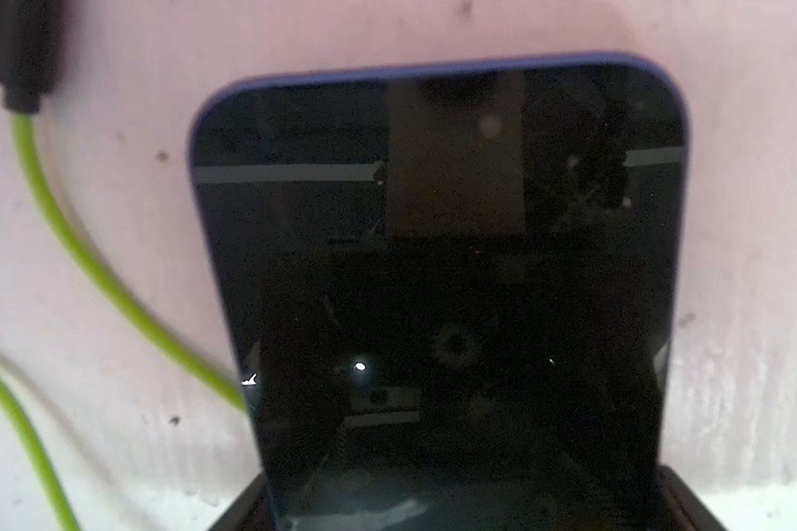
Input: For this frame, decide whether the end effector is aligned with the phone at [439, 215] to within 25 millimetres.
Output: no
